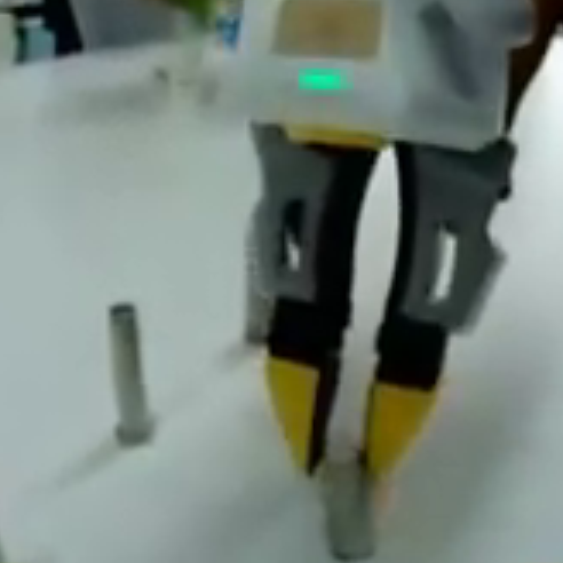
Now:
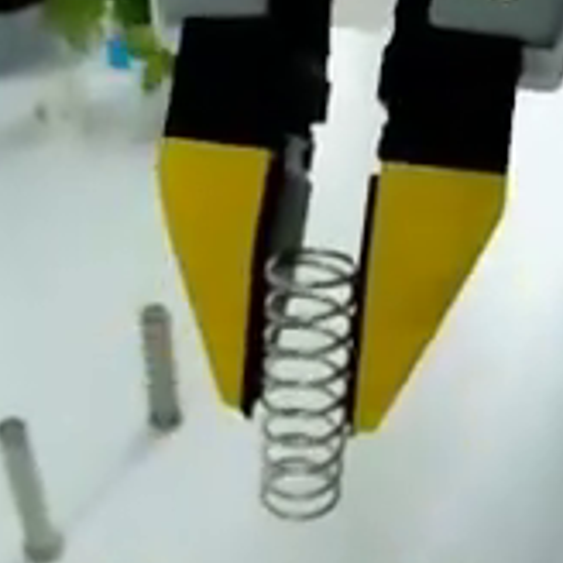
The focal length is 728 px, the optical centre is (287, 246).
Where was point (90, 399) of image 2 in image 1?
[188, 325]
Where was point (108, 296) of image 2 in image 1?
[212, 243]
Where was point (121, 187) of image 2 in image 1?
[233, 150]
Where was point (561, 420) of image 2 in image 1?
out of view
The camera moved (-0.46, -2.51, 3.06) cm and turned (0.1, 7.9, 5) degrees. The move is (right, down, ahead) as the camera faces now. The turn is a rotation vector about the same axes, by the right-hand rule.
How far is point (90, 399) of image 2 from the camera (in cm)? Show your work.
Same point in image 1: (188, 325)
Lens distortion: too large to triangulate
Depth by eye ≈ 33.9 cm
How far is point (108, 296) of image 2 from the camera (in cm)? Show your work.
Same point in image 1: (212, 243)
Lens distortion: small
Without the rotation = (212, 243) rotated by (-0.1, -7.9, -5) degrees = (109, 255)
Parallax in y = 255 - 296 = -41 px
Pixels from centre = 255 - 246 = 9 px
Depth = (focal length · move down - pixels from centre · move ahead) / parallax = (728 · (-2.51) - 9 · 3.06) / (-41) = (-1827.28 - 27.54) / (-41) = -1854.82 / (-41) = 45.2 cm
